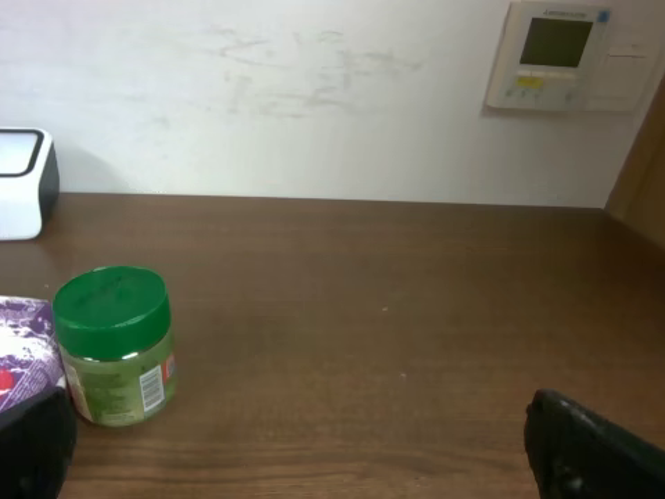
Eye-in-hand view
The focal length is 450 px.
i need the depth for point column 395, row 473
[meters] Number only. 0.276
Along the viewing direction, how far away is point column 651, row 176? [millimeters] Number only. 679
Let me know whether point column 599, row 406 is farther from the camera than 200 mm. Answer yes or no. yes
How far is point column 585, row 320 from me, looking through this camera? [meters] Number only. 0.456
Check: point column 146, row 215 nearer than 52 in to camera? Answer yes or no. yes
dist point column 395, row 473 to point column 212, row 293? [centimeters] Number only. 22.6
